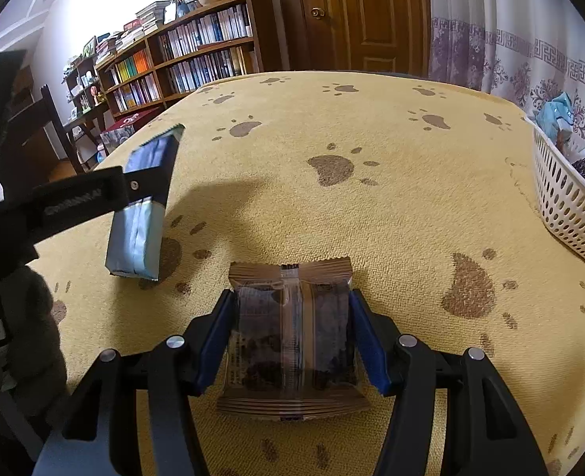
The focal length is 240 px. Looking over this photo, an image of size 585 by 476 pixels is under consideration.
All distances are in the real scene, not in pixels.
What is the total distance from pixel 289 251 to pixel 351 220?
1.89 inches

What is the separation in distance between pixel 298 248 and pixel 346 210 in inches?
1.80

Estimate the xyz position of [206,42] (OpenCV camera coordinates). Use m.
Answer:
(-0.499, -1.141, 1.015)

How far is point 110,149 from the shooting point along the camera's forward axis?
4.699 feet

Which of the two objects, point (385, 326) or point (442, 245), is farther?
point (442, 245)

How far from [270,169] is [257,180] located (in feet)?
0.057

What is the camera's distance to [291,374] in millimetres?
89

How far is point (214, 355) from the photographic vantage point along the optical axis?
0.247 ft

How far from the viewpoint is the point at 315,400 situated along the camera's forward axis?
82mm

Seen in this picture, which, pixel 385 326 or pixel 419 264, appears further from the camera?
pixel 419 264

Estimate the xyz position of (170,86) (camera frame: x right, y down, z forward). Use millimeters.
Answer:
(-862, -1064, 1310)

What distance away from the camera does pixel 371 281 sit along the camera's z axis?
0.132 m

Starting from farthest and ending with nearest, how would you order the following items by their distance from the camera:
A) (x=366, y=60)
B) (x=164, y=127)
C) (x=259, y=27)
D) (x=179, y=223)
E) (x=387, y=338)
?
(x=366, y=60)
(x=259, y=27)
(x=164, y=127)
(x=179, y=223)
(x=387, y=338)

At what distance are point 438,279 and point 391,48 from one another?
4.468 feet

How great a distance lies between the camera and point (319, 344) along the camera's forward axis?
9.5 cm

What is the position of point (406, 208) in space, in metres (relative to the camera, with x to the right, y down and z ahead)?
(0.083, -0.021, 0.163)

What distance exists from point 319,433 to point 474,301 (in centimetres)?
11.2

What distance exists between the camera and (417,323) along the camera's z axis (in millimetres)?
112

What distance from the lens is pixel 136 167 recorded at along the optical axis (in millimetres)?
158

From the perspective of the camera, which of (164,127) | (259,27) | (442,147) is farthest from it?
(259,27)

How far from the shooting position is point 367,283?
0.132 m

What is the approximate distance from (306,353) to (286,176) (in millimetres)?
150

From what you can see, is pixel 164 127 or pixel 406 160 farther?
pixel 164 127
